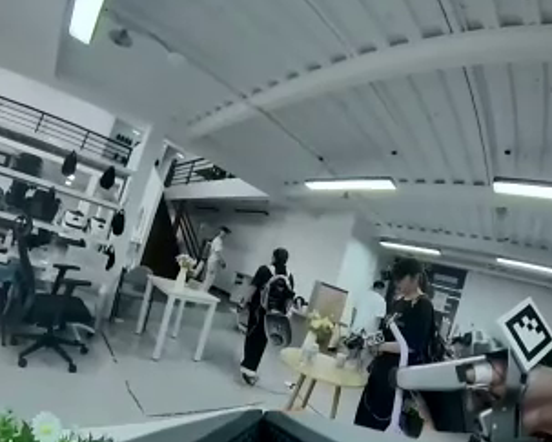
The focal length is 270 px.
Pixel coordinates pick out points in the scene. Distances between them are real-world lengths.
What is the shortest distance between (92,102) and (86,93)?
0.144 m

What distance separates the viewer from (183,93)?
2.993m

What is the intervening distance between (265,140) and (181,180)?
2895 mm

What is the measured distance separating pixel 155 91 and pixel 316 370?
10.918ft

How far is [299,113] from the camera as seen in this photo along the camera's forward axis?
112.87 inches

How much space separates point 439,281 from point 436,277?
0.094 meters

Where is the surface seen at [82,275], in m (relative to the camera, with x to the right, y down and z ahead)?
(-1.907, 0.477, 2.329)

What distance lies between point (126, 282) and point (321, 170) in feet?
10.121

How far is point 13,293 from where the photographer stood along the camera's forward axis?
1467 millimetres

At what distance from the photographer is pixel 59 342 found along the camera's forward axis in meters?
1.787

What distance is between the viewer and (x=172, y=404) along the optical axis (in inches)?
65.51

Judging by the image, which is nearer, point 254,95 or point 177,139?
point 254,95

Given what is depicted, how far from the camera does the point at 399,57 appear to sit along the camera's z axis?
1661 mm

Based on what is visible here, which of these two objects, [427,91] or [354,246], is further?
[354,246]

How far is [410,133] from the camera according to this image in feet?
8.392

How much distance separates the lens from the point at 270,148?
3.786 meters

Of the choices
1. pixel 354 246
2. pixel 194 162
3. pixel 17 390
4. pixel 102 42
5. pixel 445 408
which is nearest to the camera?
pixel 445 408

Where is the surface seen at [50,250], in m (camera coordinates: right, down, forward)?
(-3.494, 0.316, 3.521)

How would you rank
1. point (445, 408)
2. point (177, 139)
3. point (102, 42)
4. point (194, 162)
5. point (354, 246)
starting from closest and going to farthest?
point (445, 408) < point (102, 42) < point (177, 139) < point (354, 246) < point (194, 162)

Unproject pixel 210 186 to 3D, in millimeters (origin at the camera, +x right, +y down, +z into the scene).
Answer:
(-1263, -694, 5333)

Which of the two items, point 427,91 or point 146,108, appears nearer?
point 427,91

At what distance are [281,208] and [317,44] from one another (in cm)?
354.1

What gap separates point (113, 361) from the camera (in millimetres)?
1999
